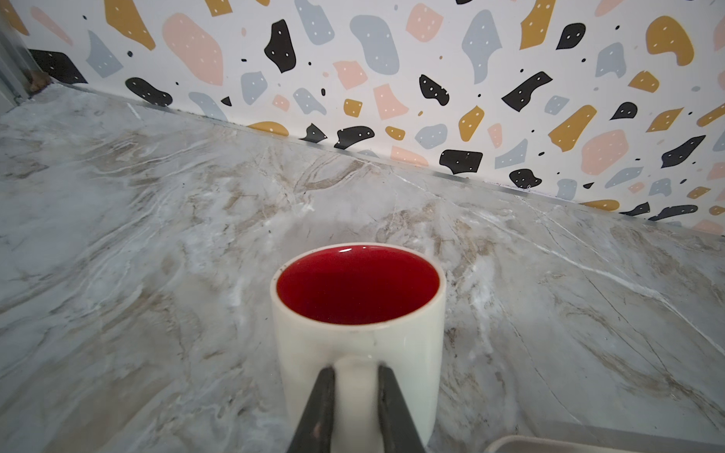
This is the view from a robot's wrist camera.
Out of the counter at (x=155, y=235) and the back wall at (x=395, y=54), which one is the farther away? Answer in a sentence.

Between the counter at (x=155, y=235) and the back wall at (x=395, y=54), the more distant from the lens is the back wall.

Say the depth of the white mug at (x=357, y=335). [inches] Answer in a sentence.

The white mug at (x=357, y=335) is at a depth of 3 inches.

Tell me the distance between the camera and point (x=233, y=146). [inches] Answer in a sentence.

Relative to the camera, point (x=233, y=146) sits at a depth of 11 inches.

